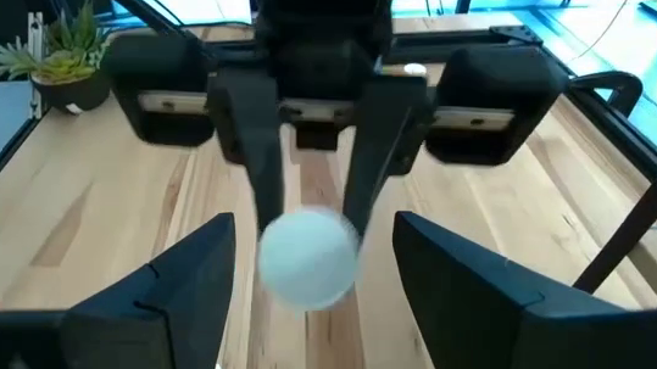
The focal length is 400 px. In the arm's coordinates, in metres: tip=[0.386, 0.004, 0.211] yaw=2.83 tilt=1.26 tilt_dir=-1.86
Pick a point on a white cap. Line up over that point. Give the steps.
White cap: pixel (305, 258)
Where the gripper would land: (321, 227)
Gap right in the image ≈ -0.005 m
Gap up in the image ≈ -0.012 m
Image right, in the arm's axes = (cos(yaw), sin(yaw)) = (cos(2.83), sin(2.83)) = (-0.952, 0.307)
Image up, in the arm's axes = (-sin(yaw), cos(yaw)) = (-0.307, -0.952)
Move = gap right * image right + gap up * image up = -0.005 * (-0.952, 0.307) + (-0.012) * (-0.307, -0.952) = (0.008, 0.010) m
Goal = tip + move = (0.386, 0.004) + (0.008, 0.010) = (0.394, 0.014) m
Length of the move = sqrt(0.008^2 + 0.010^2) = 0.013 m
Already lined up (within 0.02 m)? 0.013 < 0.02, so yes
